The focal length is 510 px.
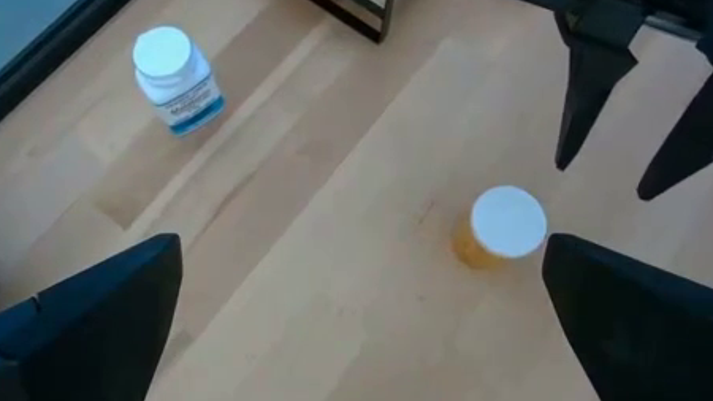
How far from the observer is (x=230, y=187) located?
38.8 centimetres

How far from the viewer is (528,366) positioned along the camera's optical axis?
0.366 m

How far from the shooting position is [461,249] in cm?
36.9

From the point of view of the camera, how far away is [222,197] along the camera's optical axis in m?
0.385

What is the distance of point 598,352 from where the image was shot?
9.2cm

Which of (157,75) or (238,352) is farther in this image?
(238,352)

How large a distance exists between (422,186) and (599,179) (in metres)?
0.137

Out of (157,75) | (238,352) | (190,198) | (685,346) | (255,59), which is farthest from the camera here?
(255,59)

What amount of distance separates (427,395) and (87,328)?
0.319 metres

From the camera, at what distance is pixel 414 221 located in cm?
39.0

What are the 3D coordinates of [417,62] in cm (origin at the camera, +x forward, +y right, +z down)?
(42.9, 5.0, -11.6)

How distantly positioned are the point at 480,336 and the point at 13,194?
36.5 centimetres

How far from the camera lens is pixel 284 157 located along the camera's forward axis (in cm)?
39.8

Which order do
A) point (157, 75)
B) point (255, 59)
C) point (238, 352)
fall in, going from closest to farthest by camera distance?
point (157, 75) < point (238, 352) < point (255, 59)

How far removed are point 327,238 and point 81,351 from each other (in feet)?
1.030

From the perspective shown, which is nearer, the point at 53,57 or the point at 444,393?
the point at 444,393

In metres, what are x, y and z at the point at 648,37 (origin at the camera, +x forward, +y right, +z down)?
(0.451, 0.249, -0.140)

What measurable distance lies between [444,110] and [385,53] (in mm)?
70

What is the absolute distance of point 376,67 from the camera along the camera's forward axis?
42.6 centimetres

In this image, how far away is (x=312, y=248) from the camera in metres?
0.379

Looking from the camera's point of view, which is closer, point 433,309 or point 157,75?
point 157,75

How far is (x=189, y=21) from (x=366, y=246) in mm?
247

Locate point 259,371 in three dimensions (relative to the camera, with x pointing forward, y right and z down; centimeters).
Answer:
(35.2, -6.8, 11.7)
